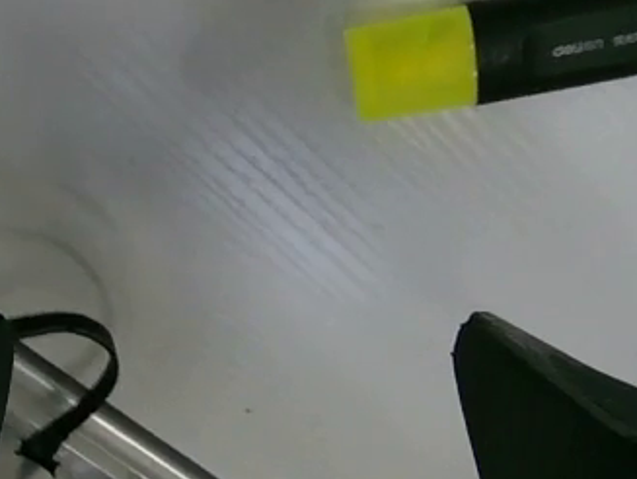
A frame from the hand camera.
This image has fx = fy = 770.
Input: Between point 224,279 and the yellow highlighter near 558,37, which is further from where the shot was taken?
Options: point 224,279 | the yellow highlighter near 558,37
Output: point 224,279
Input: how far away is point 616,442 from the camera in this shot
Options: 1.6 inches | 7.7 inches | 3.5 inches | 16.6 inches
Output: 3.5 inches
Input: Out of point 310,98 and point 583,343, which is closer in?
Options: point 310,98 | point 583,343
Output: point 310,98
Input: What's the camera's distance to point 347,14?
Options: 5.4 inches | 8.1 inches
Output: 8.1 inches
Input: Tell me if point 291,384 is beyond 5 inches from the camera.
Options: Yes | No
Output: Yes
Input: Could you estimate how far point 283,201 is from the camera?
Options: 14.6 inches | 9.1 inches
Output: 9.1 inches
